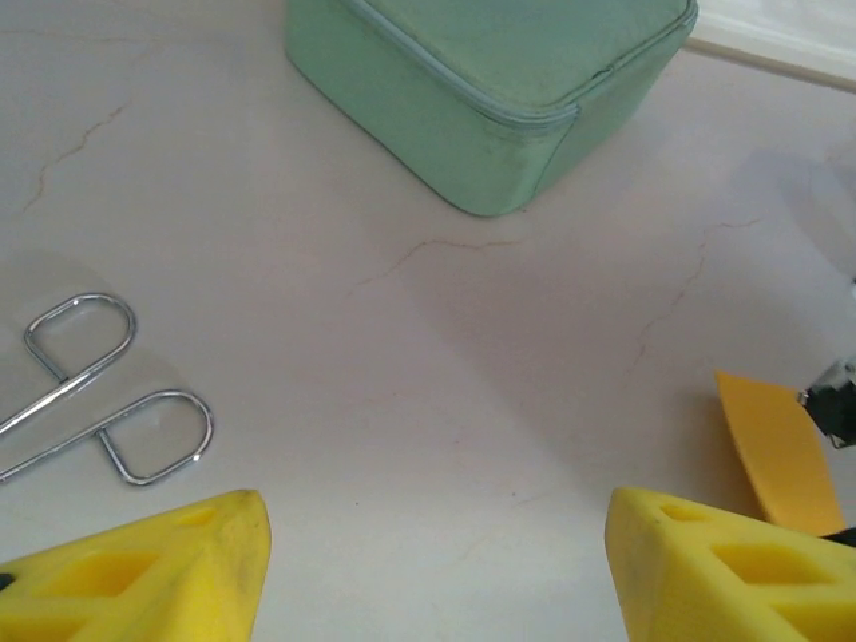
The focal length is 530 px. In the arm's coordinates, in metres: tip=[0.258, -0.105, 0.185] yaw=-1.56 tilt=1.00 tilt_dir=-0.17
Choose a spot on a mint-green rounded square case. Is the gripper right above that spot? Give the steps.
Mint-green rounded square case: at (495, 94)
Spot straight below the gripper: (334, 582)
Error right in the picture ~ 0.058 m
Error up in the picture ~ 0.234 m
Picture right, in the arm's axes = (cos(yaw), sin(yaw)) = (cos(-1.56), sin(-1.56)) = (0.011, -1.000)
Picture up, in the arm's axes = (-sin(yaw), cos(yaw)) = (1.000, 0.011)
Move = error right * picture right + error up * picture up = 0.058 * (0.011, -1.000) + 0.234 * (1.000, 0.011) = (0.235, -0.055) m
New position = tip + move = (0.258, -0.105) + (0.235, -0.055) = (0.493, -0.160) m
Length of the move = sqrt(0.235**2 + (-0.055)**2) = 0.241 m
Lined up (within 0.02 m)? 0.241 >= 0.02, so no
